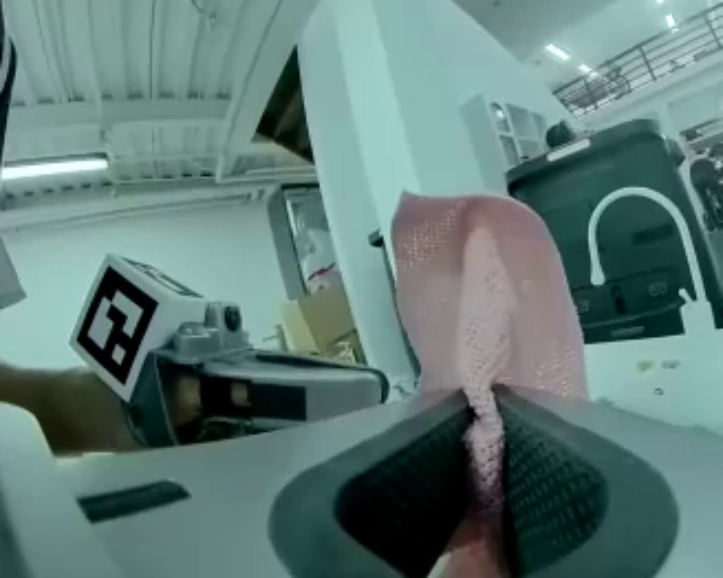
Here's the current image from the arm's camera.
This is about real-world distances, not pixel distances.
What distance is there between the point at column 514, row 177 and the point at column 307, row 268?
1.860 m.
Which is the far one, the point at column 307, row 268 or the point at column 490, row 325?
The point at column 307, row 268.
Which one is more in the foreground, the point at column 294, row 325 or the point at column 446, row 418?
The point at column 446, row 418.
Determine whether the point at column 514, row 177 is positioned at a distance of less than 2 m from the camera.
Yes.
